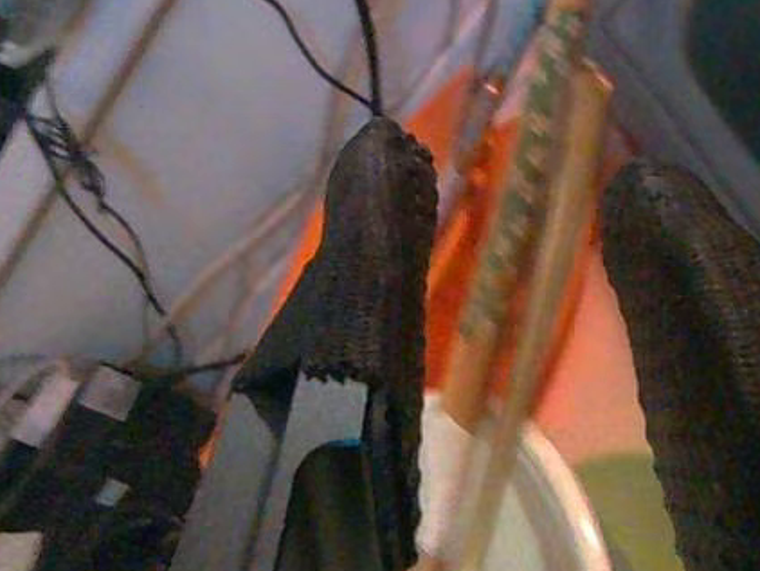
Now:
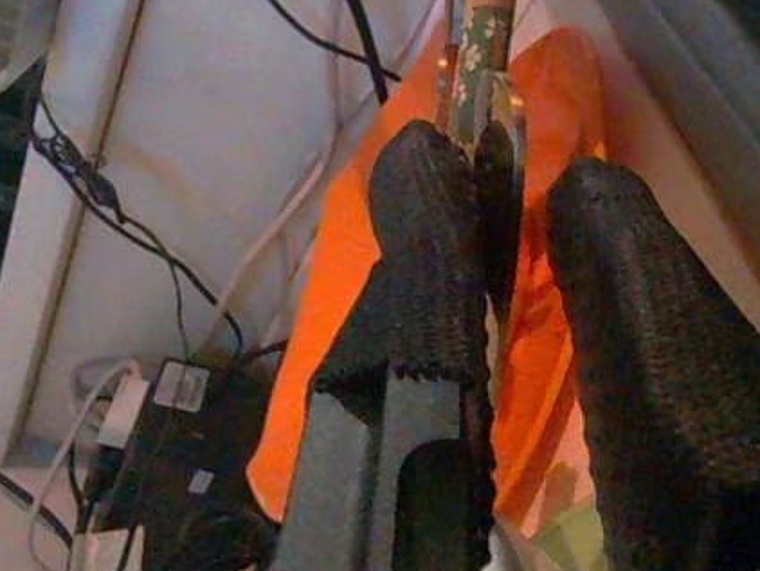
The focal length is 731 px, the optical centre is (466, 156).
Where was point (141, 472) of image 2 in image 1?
[51, 476]
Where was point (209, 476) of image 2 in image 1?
[124, 487]
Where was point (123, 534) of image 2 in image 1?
[18, 538]
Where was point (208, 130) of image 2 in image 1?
[198, 141]
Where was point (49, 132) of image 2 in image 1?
[47, 113]
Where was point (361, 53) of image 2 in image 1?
[364, 93]
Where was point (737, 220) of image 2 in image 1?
hidden
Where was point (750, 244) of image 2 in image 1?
hidden
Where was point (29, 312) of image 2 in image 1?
out of view
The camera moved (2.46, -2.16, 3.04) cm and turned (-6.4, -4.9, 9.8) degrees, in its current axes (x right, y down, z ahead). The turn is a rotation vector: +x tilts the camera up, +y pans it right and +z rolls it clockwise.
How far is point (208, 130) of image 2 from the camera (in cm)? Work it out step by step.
Match in image 1: (198, 141)
Lens distortion: small
Without the rotation = (198, 141) rotated by (6.4, 4.9, -9.8) degrees = (260, 100)
Parallax in x = 260 − 208 = 52 px
Pixels from centre = 260 − 466 = -206 px
Depth = (focal length × move right − pixels from centre × move ahead) / parallax = (731 × 2.46 − (-206) × 3.04) / 52 = (1798.26 − (-626.24)) / 52 = 2424.5 / 52 = 46.6 cm
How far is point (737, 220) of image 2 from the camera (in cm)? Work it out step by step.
Match in image 1: hidden, so can't triangulate
Depth by eye ≈ 18.2 cm
